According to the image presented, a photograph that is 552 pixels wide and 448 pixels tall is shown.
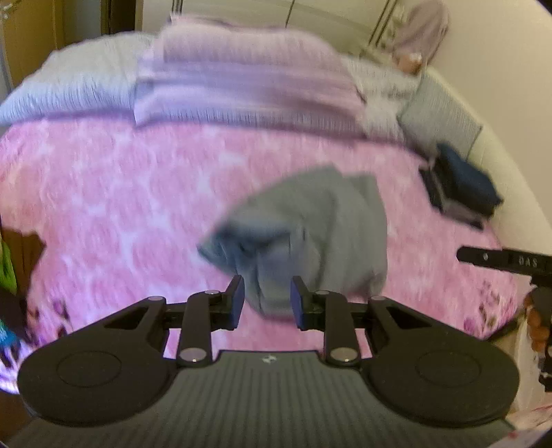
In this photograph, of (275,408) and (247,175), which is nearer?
(275,408)

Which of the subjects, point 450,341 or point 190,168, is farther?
point 190,168

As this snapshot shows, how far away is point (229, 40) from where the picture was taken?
530 millimetres

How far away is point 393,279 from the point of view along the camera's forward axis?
1.790ft

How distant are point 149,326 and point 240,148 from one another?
24.89 inches

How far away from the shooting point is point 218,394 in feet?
0.156

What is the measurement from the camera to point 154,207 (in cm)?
48.6

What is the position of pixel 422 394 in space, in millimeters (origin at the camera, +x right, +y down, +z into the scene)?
(34, 39, 42)

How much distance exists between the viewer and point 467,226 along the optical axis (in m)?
0.760

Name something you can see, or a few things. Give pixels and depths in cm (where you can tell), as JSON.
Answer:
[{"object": "folded lilac blanket", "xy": [242, 79], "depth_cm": 60.4}, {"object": "white pillow", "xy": [69, 83]}, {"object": "grey cushion", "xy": [438, 117], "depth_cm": 86.9}, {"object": "pink bedspread", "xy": [121, 207]}, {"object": "crumpled grey garment", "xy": [311, 224]}]

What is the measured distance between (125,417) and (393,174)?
0.891 m

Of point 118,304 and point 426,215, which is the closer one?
point 118,304

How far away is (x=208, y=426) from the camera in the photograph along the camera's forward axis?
3.8cm

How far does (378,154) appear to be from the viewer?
828mm

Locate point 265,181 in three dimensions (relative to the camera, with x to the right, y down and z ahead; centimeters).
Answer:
(-2.0, -11.0, 61.2)

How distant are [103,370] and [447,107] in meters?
1.276

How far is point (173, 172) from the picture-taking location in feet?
1.802

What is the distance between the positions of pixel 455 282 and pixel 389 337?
2.391ft
